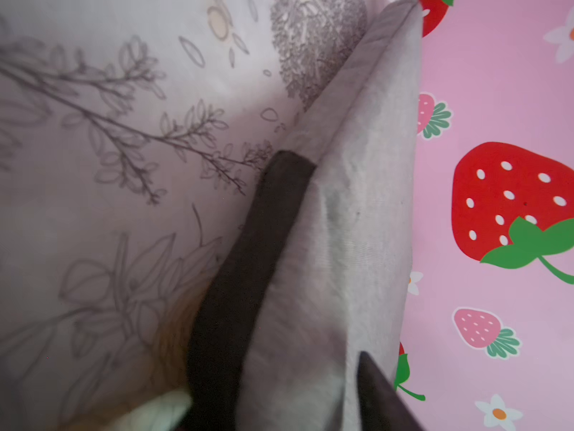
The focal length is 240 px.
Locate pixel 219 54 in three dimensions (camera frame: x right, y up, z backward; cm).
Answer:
(-2.1, 4.6, -7.7)

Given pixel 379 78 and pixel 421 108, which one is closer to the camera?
pixel 379 78

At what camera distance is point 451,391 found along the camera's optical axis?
1.377 feet

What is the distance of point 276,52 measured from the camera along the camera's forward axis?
0.321 ft

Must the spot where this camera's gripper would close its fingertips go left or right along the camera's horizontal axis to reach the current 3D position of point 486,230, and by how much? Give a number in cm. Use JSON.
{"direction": "right", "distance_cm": 31.7}

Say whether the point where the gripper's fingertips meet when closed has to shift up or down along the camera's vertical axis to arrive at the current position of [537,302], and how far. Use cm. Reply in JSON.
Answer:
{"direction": "down", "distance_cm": 7.1}

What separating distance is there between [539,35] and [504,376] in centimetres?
48.8

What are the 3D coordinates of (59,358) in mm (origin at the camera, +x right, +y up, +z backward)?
(-47, -28, -51)

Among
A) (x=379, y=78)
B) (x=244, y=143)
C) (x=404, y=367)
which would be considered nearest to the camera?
(x=244, y=143)

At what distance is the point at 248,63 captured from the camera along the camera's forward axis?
8.7 cm

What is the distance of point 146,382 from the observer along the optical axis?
6.7cm

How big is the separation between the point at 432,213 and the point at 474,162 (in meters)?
0.10

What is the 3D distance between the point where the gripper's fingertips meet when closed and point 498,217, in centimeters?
42.3

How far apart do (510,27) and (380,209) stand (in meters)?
0.43

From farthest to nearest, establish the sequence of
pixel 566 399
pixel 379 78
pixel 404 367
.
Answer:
pixel 404 367 > pixel 566 399 > pixel 379 78

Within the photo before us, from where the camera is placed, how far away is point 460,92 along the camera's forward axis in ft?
1.22

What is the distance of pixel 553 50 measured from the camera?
12.13 inches

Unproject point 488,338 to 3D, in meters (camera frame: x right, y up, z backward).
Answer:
(0.343, -0.195, -0.378)

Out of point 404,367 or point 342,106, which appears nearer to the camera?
point 342,106

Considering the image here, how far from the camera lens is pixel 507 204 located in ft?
1.14

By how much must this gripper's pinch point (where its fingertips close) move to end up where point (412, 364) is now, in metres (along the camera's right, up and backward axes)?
(0.246, -0.226, -0.362)

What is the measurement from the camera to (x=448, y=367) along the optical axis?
418mm

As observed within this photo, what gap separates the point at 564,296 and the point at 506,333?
95mm

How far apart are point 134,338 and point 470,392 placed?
57.0cm

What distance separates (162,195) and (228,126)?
1.21 inches

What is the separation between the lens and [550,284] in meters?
0.33

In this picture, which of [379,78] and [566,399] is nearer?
[379,78]
